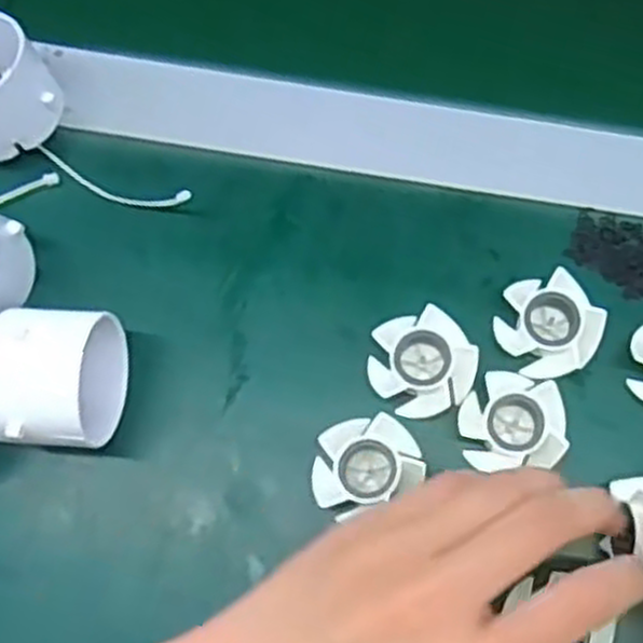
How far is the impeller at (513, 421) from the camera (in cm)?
33.6
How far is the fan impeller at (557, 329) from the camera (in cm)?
34.7
